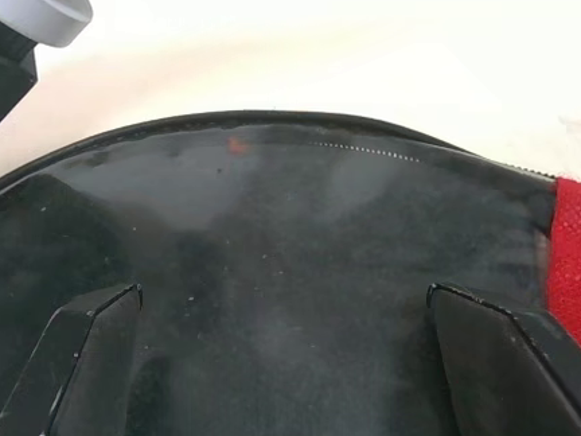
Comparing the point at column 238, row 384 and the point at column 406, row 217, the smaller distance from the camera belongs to the point at column 238, row 384.
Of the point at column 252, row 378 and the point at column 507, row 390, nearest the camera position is the point at column 507, row 390.
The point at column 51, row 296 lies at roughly 117 mm from the camera.
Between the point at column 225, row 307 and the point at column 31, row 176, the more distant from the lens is the point at column 31, row 176.
